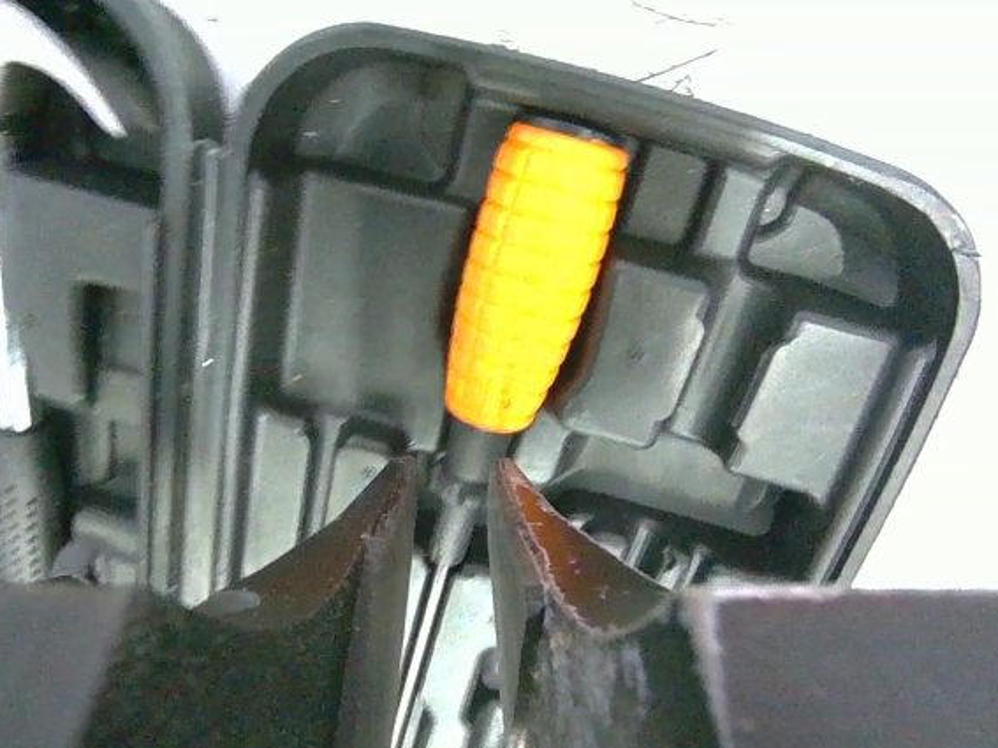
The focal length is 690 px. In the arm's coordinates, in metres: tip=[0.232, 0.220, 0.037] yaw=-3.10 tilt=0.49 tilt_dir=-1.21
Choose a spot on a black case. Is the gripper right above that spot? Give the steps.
Black case: pixel (229, 291)
Going straight down, the gripper lands at: (460, 446)
Offset right in the image ≈ -0.047 m
Offset up in the image ≈ 0.038 m
Image right, in the arm's axes = (cos(yaw), sin(yaw)) = (cos(-3.10), sin(-3.10)) = (-0.999, -0.042)
Image up, in the arm's axes = (-sin(yaw), cos(yaw)) = (0.042, -0.999)
Move = offset right × image right + offset up × image up = -0.047 × (-0.999, -0.042) + 0.038 × (0.042, -0.999) = (0.049, -0.036) m
New position = tip + move = (0.232, 0.220) + (0.049, -0.036) = (0.281, 0.184) m
Length of the move = √(0.049² + (-0.036)²) = 0.061 m
Lined up (within 0.02 m)? 0.061 ≥ 0.02, so no
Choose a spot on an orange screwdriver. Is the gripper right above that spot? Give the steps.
Orange screwdriver: pixel (546, 217)
Going straight down, the gripper lands at: (460, 446)
Offset right in the image ≈ 0.018 m
Offset up in the image ≈ 0.054 m
Image right, in the arm's axes = (cos(yaw), sin(yaw)) = (cos(-3.10), sin(-3.10)) = (-0.999, -0.042)
Image up, in the arm's axes = (-sin(yaw), cos(yaw)) = (0.042, -0.999)
Move = offset right × image right + offset up × image up = 0.018 × (-0.999, -0.042) + 0.054 × (0.042, -0.999) = (-0.016, -0.055) m
New position = tip + move = (0.232, 0.220) + (-0.016, -0.055) = (0.216, 0.165) m
Length of the move = √((-0.016)² + (-0.055)²) = 0.057 m
Lined up (within 0.02 m)? 0.057 ≥ 0.02, so no
